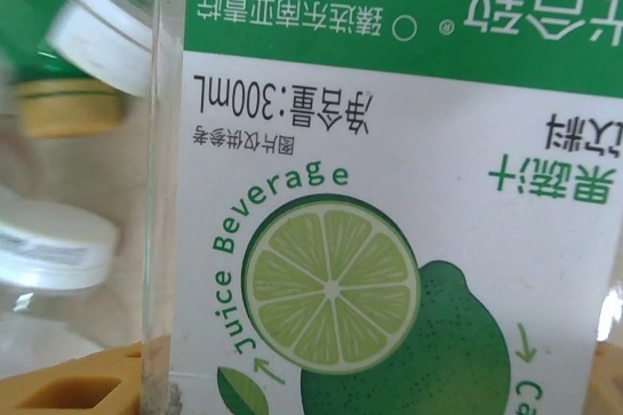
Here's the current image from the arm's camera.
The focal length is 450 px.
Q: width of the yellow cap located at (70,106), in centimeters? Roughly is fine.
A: 2 centimeters
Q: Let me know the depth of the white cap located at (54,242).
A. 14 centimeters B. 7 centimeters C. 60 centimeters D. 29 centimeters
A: A. 14 centimeters
